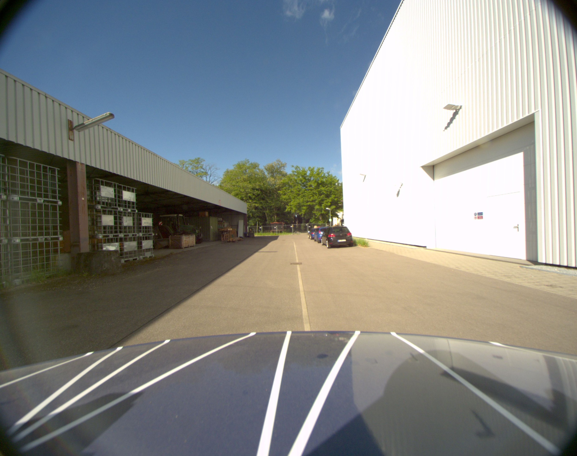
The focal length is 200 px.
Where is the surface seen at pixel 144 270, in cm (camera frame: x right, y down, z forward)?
(-577, 161, 807)

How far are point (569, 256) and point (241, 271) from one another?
926 cm

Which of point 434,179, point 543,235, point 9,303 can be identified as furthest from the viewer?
point 434,179

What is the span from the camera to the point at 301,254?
12900mm

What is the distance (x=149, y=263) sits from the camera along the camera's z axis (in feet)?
32.4

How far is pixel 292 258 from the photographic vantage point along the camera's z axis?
36.4 feet

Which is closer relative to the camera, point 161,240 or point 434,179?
point 434,179

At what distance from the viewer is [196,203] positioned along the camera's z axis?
2597 cm

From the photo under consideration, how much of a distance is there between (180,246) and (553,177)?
1804 centimetres

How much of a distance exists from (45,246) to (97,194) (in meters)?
2.30

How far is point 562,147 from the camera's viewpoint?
511 centimetres

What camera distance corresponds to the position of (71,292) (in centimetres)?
547

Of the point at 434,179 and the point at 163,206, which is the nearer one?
the point at 434,179

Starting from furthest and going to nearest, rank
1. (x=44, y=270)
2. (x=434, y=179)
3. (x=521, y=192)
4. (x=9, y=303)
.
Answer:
(x=434, y=179) > (x=521, y=192) > (x=44, y=270) > (x=9, y=303)

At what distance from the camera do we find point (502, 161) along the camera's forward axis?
7.19 m

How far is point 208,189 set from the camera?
18.0 metres

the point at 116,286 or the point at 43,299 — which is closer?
the point at 43,299

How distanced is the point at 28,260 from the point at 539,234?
1530 cm

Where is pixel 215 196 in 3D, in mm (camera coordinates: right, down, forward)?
(-7173, -3293, 19533)

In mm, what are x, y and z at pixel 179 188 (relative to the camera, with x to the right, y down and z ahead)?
(-7246, -2739, 13270)

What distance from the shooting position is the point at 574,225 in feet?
16.3

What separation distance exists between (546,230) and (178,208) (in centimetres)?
3245

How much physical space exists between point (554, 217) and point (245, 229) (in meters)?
31.3
